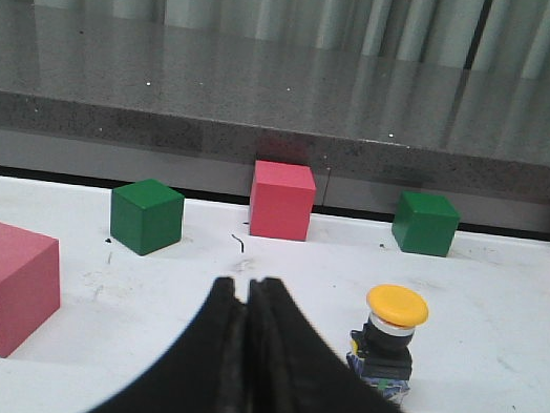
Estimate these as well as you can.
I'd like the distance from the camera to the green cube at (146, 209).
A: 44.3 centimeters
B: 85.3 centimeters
A
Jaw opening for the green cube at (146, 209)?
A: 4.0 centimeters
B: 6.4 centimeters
B
